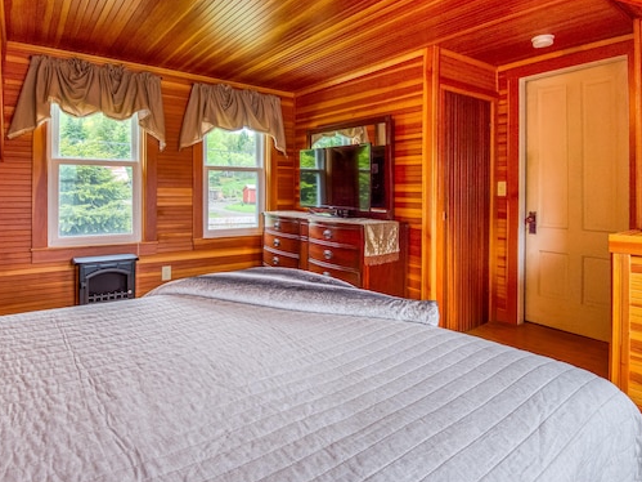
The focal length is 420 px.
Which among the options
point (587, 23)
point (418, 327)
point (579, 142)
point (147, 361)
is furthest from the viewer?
point (579, 142)

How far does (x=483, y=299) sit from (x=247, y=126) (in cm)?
292

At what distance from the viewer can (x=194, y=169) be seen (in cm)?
424

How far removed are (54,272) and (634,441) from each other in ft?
13.1

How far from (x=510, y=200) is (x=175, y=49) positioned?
321cm

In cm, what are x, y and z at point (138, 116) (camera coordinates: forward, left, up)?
(384, 167, 113)

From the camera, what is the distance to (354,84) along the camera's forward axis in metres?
4.09

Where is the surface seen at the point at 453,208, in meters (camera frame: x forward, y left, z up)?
(3.56, -1.12, 0.28)

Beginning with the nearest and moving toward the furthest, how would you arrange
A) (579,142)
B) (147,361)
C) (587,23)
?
(147,361)
(587,23)
(579,142)

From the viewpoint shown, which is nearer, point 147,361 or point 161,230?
point 147,361

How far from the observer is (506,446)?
0.76 metres

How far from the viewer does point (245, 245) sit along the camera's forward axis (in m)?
4.62

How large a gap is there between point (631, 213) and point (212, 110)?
3.67 meters

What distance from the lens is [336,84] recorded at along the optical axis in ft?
14.1

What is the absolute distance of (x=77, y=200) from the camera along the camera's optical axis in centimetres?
374

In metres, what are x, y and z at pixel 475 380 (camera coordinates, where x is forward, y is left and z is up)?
(0.99, -0.36, -0.32)

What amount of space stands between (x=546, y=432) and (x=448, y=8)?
2652 millimetres

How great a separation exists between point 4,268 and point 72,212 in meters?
0.67

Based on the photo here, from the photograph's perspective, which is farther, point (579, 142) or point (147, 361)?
point (579, 142)

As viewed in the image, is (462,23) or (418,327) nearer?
(418,327)

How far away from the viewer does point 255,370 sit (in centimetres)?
103

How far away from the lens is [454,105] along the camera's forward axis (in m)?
3.49

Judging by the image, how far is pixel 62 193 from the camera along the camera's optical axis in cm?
367
